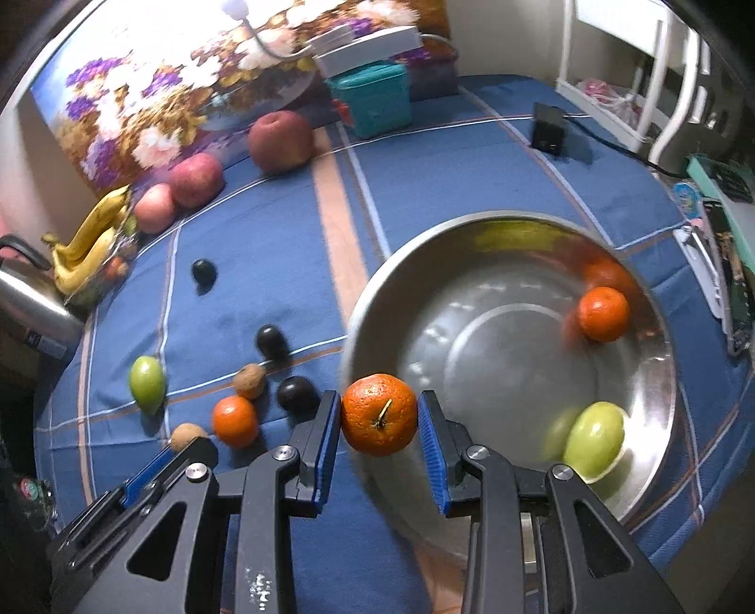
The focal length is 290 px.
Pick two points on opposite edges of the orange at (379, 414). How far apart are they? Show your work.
Physical size ≈ 3.5 cm
Endpoints: (379, 373), (379, 456)
Apparent size = 456 − 373 = 83 px
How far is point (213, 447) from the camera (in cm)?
12.2
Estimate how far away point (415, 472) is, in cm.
15.7
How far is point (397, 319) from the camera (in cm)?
18.6
